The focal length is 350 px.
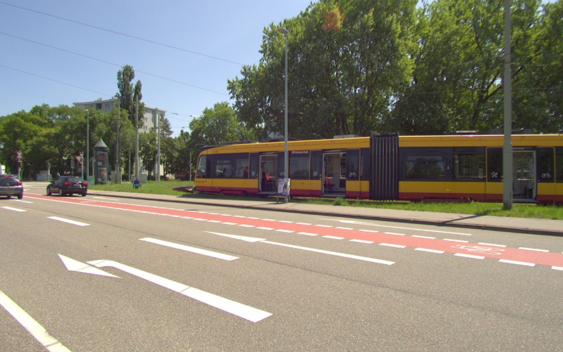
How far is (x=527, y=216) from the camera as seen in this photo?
12.3 meters

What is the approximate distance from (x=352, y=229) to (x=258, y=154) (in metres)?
11.8

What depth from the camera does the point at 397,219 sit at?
1246cm

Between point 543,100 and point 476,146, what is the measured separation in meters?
17.7

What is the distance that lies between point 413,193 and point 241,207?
8.14 m

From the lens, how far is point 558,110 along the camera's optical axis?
95.9ft

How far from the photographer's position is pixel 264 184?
22.6 m

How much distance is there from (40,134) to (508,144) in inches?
3390

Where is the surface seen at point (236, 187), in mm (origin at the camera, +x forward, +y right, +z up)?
(21896, -2829, -716)

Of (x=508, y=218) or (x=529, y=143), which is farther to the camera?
(x=529, y=143)

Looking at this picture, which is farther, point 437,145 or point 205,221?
point 437,145

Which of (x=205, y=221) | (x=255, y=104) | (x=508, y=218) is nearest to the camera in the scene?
(x=205, y=221)

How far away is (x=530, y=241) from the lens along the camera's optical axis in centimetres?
865

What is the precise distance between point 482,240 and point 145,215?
10.4m

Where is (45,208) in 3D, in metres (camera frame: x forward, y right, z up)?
(14.89, -10.36, -1.38)

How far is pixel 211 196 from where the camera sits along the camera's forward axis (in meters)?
22.6

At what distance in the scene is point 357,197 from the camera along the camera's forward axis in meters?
17.9

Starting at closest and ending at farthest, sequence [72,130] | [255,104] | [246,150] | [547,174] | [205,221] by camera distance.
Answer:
[205,221]
[547,174]
[246,150]
[255,104]
[72,130]

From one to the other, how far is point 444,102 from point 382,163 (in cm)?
1707

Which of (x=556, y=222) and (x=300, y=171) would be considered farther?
(x=300, y=171)

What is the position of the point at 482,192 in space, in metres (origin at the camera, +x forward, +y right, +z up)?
(16.73, 9.10, -0.72)

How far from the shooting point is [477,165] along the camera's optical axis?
19.0 metres

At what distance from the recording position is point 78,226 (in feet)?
30.8
